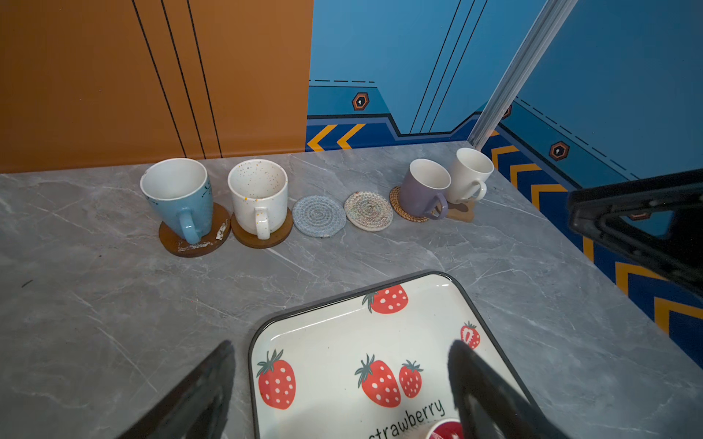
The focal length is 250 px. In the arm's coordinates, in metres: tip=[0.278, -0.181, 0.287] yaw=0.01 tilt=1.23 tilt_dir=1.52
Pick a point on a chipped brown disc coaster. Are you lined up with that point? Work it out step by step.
Chipped brown disc coaster: pixel (174, 243)
Where the gripper would land, going straight down: (296, 430)
Gap right in the picture ~ -0.222 m
Gap up in the picture ~ 0.218 m
Picture right, in the arm's axes = (cos(yaw), sin(yaw)) = (cos(0.01), sin(0.01)) = (1.000, 0.010)
Picture up, in the arm's axes = (-sin(yaw), cos(yaw)) = (-0.010, 1.000)
Move = gap right * picture right + gap up * picture up = -0.222 * (1.000, 0.010) + 0.218 * (-0.010, 1.000) = (-0.224, 0.216) m
Goal = tip + move = (0.278, -0.181) + (-0.224, 0.216) = (0.054, 0.035) m
Length of the move = sqrt((-0.224)**2 + 0.216**2) = 0.311 m
Lined up (within 0.02 m)? 0.311 >= 0.02, so no
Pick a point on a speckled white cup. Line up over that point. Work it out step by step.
Speckled white cup: pixel (257, 180)
Where the gripper would land, going straight down: (296, 430)
Gap right in the picture ~ -0.111 m
Gap up in the picture ~ 0.315 m
Picture right, in the arm's axes = (cos(yaw), sin(yaw)) = (cos(0.01), sin(0.01)) = (1.000, 0.010)
Picture up, in the arm's axes = (-sin(yaw), cos(yaw)) = (-0.010, 1.000)
Move = gap right * picture right + gap up * picture up = -0.111 * (1.000, 0.010) + 0.315 * (-0.010, 1.000) = (-0.114, 0.314) m
Goal = tip + move = (0.278, -0.181) + (-0.114, 0.314) = (0.164, 0.133) m
Length of the move = sqrt((-0.114)**2 + 0.314**2) = 0.334 m
Lined up before moving (within 0.02 m)? 0.334 >= 0.02, so no
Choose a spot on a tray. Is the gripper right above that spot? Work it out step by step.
Tray: pixel (338, 355)
Where the gripper would land, going straight down: (296, 430)
Gap right in the picture ~ 0.049 m
Gap up in the picture ~ 0.076 m
Picture right, in the arm's axes = (cos(yaw), sin(yaw)) = (cos(0.01), sin(0.01)) = (1.000, 0.010)
Picture up, in the arm's axes = (-sin(yaw), cos(yaw)) = (-0.010, 1.000)
Move = gap right * picture right + gap up * picture up = 0.049 * (1.000, 0.010) + 0.076 * (-0.010, 1.000) = (0.048, 0.076) m
Goal = tip + move = (0.278, -0.181) + (0.048, 0.076) = (0.326, -0.105) m
Length of the move = sqrt(0.048**2 + 0.076**2) = 0.090 m
Lined up (within 0.02 m)? 0.090 >= 0.02, so no
